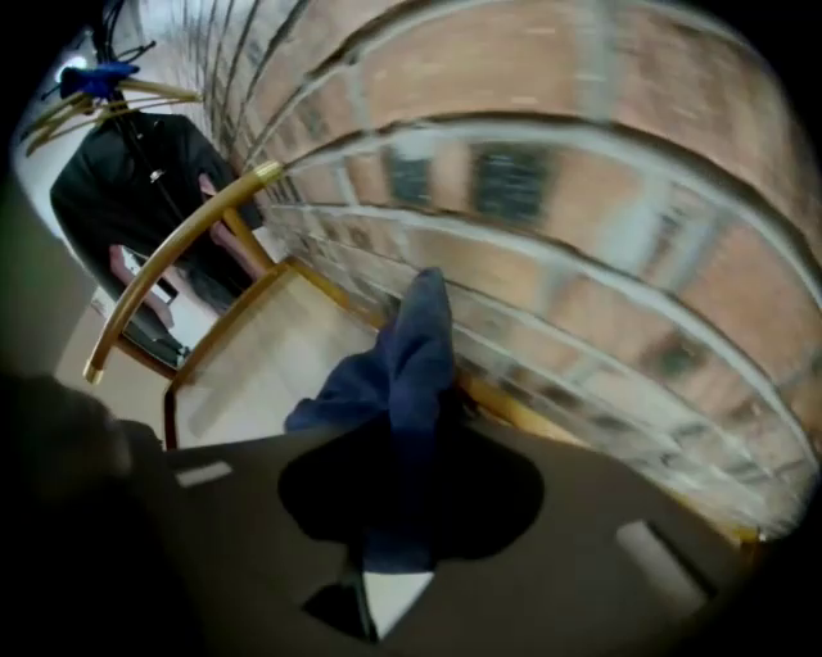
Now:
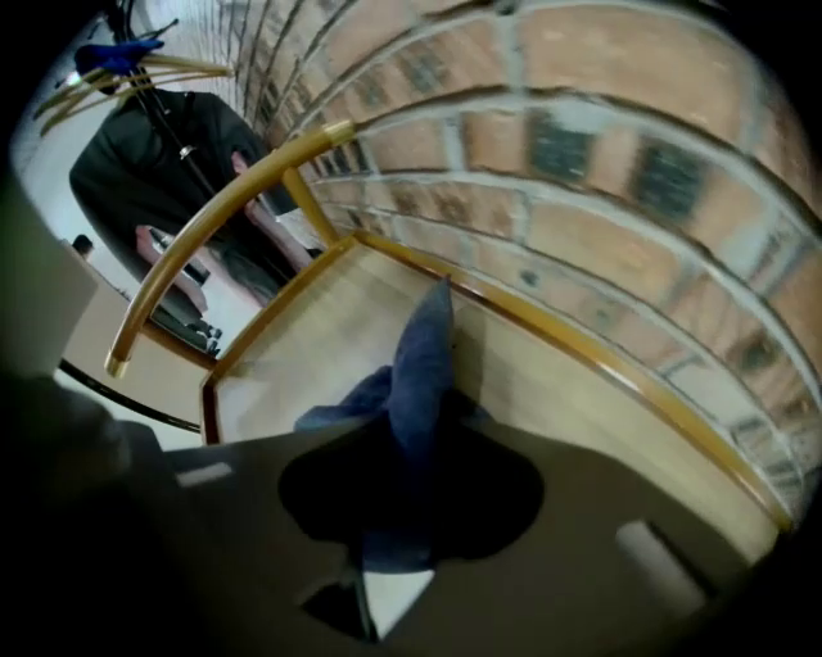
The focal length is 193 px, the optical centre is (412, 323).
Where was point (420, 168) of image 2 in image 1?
[331, 203]
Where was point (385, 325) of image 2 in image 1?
[293, 342]
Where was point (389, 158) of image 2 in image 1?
[311, 193]
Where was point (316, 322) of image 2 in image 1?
[249, 340]
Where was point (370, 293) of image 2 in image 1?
[288, 314]
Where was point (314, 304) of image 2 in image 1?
[250, 324]
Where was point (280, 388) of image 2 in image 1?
[221, 394]
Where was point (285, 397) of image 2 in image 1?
[224, 401]
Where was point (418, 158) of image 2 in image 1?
[327, 194]
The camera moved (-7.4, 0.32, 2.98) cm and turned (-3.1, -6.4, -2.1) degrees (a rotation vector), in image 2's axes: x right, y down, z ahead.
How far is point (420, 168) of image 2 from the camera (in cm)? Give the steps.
Match in image 1: (331, 203)
Lens distortion: too large to triangulate
Estimated depth ≈ 16.2 cm
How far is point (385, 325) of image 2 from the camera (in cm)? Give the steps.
Match in image 1: (293, 342)
Lens distortion: too large to triangulate
Estimated depth ≈ 15.0 cm
